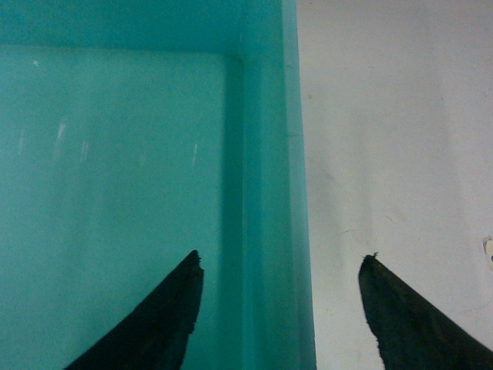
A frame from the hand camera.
Question: What left-right shift would put the TCP in line with the turquoise bin? Reply in plain English.
Answer: Best guess: 71 mm to the left.

Question: From the gripper's perspective, how far above or below its aim is the turquoise bin? Reply in plain English.
Answer: Approximately 8 mm up.

Question: Report the depth value at the turquoise bin. Reply in plain English.
Answer: Maybe 184 mm.

